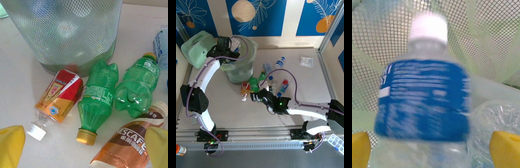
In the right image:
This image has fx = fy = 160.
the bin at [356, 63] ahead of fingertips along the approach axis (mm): 63
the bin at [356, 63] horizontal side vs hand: left
